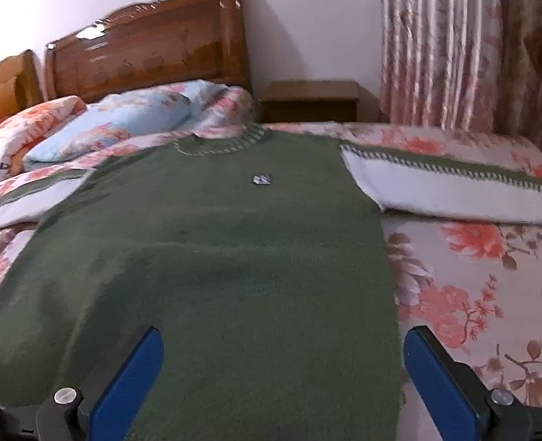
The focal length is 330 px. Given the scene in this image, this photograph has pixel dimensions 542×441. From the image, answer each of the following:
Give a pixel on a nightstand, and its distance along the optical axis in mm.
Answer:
[310, 100], 1465 mm

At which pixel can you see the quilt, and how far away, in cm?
(527, 305), 20.6 cm

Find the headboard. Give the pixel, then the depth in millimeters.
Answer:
(152,49), 1637 millimeters

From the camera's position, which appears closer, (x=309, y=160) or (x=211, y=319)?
(x=211, y=319)

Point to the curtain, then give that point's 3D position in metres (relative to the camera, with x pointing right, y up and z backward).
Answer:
(485, 1), at (0.344, 0.364, -0.355)

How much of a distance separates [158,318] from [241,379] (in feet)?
0.28

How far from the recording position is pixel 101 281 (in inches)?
10.15

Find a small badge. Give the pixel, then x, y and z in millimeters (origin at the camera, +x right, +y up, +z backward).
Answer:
(260, 179), at (-12, 49, -392)

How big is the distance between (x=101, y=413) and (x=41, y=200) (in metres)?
0.49

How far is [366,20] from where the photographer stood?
4.752 ft

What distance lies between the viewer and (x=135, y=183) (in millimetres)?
430

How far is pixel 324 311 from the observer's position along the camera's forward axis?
9.00 inches

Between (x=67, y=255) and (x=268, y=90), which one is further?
(x=268, y=90)

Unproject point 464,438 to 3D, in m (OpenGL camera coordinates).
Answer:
(0.048, -0.054, -0.057)

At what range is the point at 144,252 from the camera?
0.28 metres

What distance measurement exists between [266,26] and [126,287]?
1.74 m

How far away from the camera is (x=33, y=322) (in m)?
0.24

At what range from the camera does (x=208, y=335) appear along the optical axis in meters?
0.22

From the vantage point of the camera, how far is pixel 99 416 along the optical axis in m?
0.06

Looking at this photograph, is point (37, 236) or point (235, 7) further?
point (235, 7)

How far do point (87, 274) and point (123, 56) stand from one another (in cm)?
189.6

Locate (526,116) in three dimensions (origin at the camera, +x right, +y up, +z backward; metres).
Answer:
(0.487, 0.208, -0.462)
